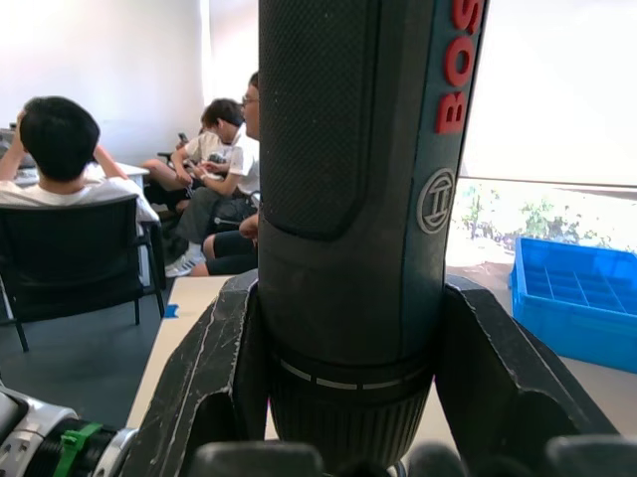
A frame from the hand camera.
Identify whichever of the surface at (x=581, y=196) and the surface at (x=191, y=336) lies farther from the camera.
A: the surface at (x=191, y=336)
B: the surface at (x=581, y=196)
B
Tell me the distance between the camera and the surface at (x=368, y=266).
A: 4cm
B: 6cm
B
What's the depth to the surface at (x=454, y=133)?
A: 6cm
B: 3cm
A
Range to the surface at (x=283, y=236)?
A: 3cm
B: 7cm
B
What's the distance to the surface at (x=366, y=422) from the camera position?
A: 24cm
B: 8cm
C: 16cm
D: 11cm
B
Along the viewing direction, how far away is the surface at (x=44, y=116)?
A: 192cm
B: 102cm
B
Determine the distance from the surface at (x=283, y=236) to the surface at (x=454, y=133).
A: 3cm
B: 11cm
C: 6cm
A
